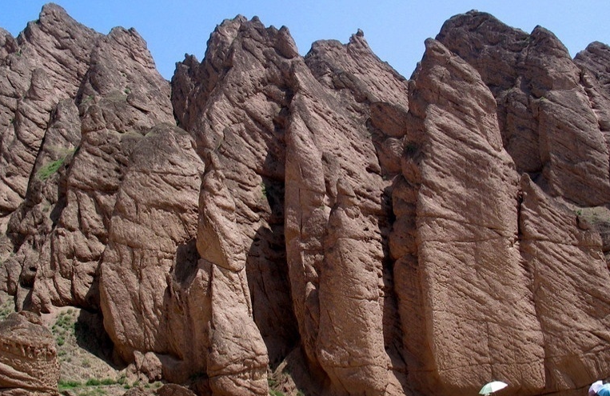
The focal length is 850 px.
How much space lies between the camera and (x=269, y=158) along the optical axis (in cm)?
4531

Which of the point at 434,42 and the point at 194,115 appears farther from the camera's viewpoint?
the point at 194,115

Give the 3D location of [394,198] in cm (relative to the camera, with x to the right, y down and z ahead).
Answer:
(431, 4, 4111)

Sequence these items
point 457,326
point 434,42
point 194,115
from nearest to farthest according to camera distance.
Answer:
point 457,326 < point 434,42 < point 194,115

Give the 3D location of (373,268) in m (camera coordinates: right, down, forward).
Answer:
(3.09, 3.16, 38.42)

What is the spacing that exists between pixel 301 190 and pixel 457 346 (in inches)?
406

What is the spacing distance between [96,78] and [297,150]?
18.5 meters

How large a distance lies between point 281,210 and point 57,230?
430 inches

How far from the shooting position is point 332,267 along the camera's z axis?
37.4m

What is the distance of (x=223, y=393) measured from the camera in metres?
33.1

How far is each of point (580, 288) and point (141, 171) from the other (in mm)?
20327

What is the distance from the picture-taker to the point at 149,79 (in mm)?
59957

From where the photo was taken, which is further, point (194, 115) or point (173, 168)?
point (194, 115)

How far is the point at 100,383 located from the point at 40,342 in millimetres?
4611

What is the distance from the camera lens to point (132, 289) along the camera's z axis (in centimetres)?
3717

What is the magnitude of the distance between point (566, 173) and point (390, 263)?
10.3 meters

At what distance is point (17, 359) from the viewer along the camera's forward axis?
30.6 meters

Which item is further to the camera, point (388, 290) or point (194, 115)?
point (194, 115)

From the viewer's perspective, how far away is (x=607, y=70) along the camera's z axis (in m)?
52.4

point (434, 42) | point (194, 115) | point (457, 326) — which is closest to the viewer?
point (457, 326)

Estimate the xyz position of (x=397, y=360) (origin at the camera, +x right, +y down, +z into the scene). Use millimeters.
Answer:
(4110, 7189, 37880)

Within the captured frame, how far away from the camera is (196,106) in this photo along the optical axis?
54.9 meters

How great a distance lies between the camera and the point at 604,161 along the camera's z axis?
42.3m
